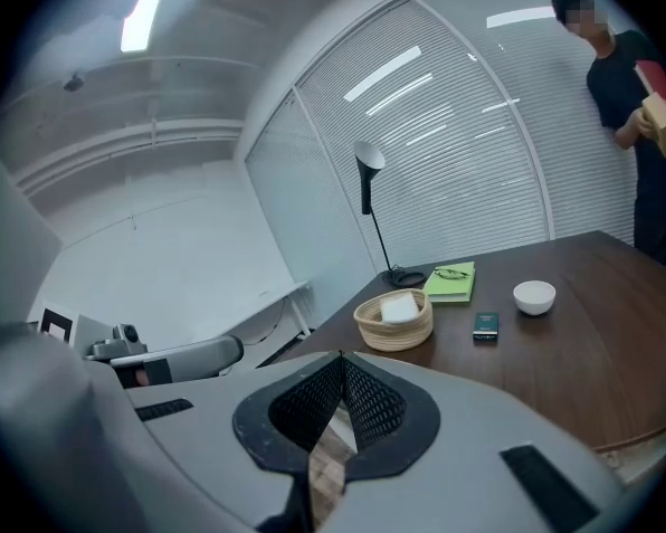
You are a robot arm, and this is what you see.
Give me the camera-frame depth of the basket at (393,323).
32.9 centimeters

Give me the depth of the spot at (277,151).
135.0 centimeters

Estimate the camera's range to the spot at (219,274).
153.6 centimeters

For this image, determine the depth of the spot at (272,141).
134.5 centimeters

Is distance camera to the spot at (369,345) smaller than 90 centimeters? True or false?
true

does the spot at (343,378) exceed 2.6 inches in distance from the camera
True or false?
true

